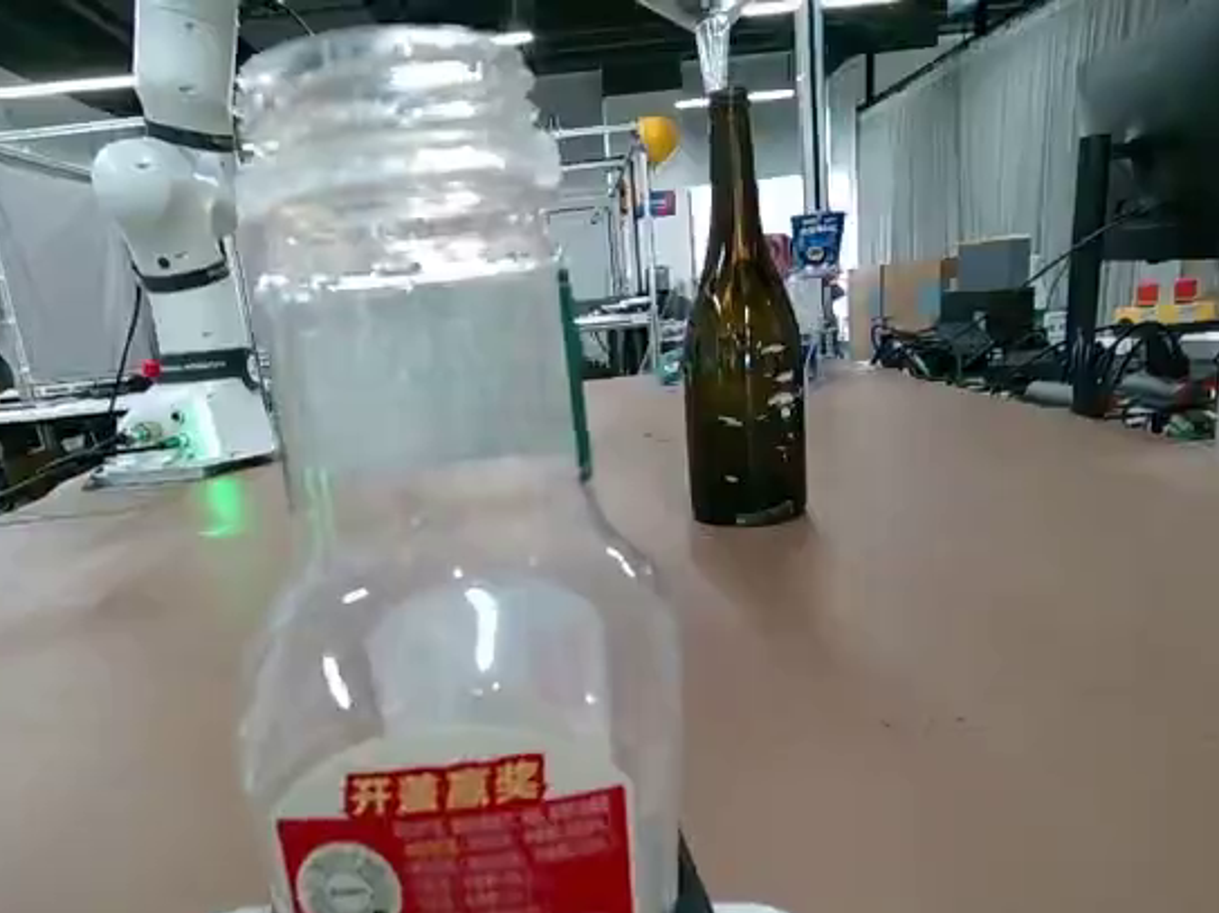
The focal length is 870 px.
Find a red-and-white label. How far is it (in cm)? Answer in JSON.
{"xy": [465, 896], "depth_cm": 10.2}
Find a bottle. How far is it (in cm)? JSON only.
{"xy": [741, 346], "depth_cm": 59.5}
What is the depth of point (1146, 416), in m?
0.88
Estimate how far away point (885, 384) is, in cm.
129.0
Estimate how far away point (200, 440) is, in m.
1.07
